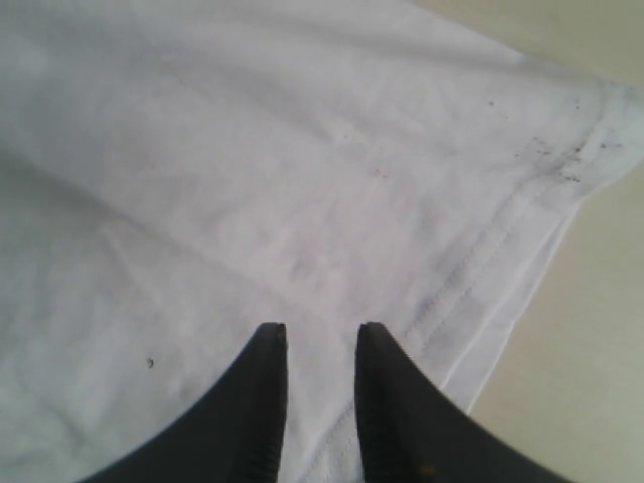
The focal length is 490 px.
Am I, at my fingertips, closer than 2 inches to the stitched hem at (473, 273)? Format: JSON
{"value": false}
